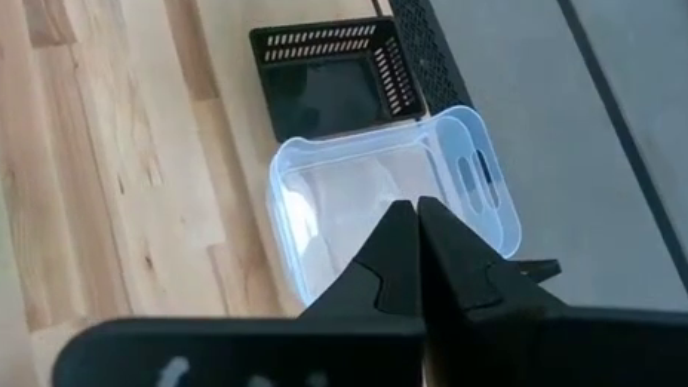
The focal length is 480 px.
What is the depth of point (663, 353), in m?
0.04
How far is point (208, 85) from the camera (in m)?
0.52
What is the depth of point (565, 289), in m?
1.58
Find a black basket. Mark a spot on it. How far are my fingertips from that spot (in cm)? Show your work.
Where the fingertips would meet: pixel (407, 219), depth ≈ 10.9 cm
Black basket: pixel (340, 85), depth ≈ 52.6 cm
Ahead = object depth − fingertip depth = 52.6 − 10.9 = 41.7 cm
Right of the fingertips ≈ -3.4 cm
Down from the fingertips ≈ -7.7 cm
Straight-line distance = √(ahead² + right² + down²) = √(41.7² + (-3.4)² + (-7.7)²) = 42.5 cm
